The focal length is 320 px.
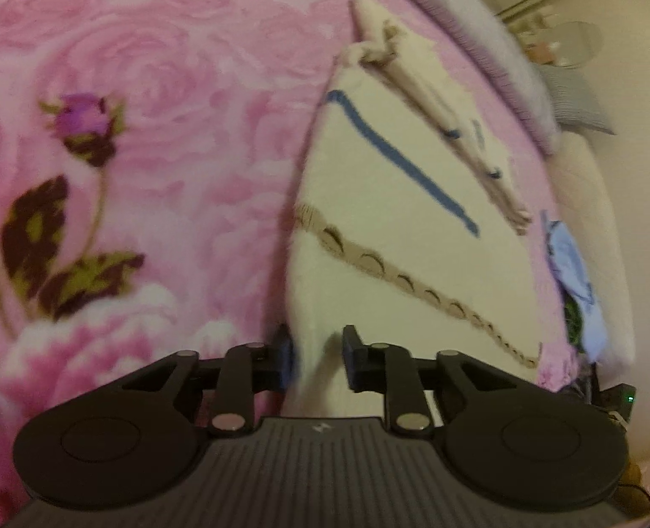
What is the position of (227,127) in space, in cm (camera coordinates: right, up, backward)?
(-5.6, 7.8, -16.3)

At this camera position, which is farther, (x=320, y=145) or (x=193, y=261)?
(x=320, y=145)

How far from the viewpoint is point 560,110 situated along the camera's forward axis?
0.941 m

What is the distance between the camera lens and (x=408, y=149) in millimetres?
276

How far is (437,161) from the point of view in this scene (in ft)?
1.026

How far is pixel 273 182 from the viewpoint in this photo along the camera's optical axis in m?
0.175

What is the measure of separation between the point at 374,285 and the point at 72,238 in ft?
0.534

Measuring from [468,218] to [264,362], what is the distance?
29.6cm

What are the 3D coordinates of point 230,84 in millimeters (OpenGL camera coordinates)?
(-60, 114, -172)

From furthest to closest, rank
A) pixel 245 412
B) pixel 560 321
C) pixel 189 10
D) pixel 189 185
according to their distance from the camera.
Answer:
pixel 560 321 > pixel 189 10 > pixel 189 185 > pixel 245 412

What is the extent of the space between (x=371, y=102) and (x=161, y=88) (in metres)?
0.188

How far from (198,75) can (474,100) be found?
2.092 ft

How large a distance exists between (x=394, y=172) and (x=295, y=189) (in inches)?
3.97

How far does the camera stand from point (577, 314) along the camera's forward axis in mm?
707

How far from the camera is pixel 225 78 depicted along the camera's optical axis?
0.560 ft

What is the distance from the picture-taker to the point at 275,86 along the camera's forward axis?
19.9 centimetres

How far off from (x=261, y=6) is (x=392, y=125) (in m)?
0.172

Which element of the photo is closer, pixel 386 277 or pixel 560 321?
pixel 386 277

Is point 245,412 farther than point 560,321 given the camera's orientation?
No

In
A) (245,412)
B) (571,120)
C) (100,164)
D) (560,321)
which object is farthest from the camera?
(571,120)

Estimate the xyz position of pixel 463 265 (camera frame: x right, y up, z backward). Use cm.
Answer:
(13.1, -0.2, -27.9)

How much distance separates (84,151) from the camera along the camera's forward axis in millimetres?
104

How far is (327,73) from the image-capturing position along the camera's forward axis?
0.248 m
